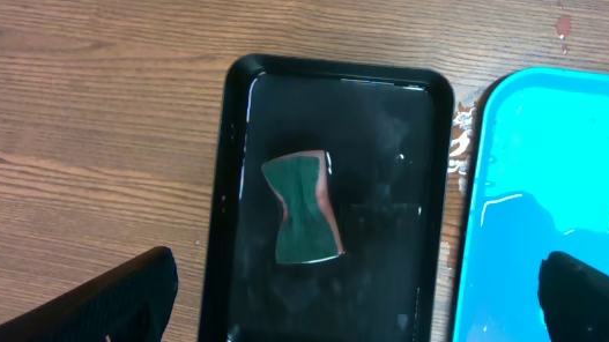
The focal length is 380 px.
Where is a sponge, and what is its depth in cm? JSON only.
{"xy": [309, 239], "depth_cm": 30.7}
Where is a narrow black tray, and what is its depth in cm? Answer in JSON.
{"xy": [361, 111], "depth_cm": 33.8}
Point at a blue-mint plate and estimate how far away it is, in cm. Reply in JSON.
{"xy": [600, 184], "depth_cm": 32.3}
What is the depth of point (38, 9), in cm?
36.4
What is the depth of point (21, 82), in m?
0.363
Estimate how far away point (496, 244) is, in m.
0.326
